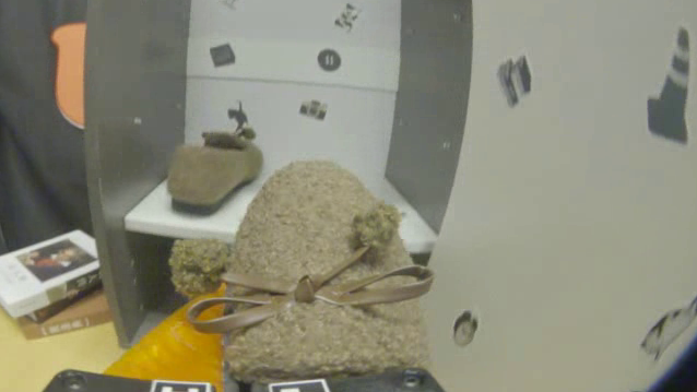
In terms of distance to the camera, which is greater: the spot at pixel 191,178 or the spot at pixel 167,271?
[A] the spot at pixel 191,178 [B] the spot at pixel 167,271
[B] the spot at pixel 167,271
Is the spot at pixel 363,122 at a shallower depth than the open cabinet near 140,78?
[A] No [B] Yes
[A] No
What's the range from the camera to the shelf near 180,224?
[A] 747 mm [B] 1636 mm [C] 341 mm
[C] 341 mm
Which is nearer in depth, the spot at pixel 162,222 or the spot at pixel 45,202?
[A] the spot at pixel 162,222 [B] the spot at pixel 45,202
[A] the spot at pixel 162,222
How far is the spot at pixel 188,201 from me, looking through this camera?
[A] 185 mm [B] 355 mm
[B] 355 mm
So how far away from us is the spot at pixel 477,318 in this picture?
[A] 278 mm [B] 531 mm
[A] 278 mm
